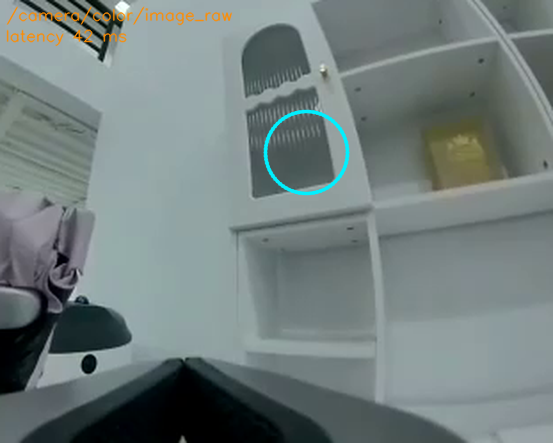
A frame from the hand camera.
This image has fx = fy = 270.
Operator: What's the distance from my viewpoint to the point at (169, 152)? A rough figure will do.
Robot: Roughly 1.14 meters.
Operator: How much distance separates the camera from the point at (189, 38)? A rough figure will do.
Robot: Roughly 1.33 meters.
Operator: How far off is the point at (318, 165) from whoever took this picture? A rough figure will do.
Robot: Roughly 0.57 meters.
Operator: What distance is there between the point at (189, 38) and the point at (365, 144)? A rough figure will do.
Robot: Roughly 1.21 meters.
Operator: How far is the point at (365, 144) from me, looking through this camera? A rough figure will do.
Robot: Roughly 0.80 meters.
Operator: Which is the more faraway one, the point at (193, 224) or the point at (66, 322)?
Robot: The point at (193, 224).
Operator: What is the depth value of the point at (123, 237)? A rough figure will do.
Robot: Roughly 1.12 meters.
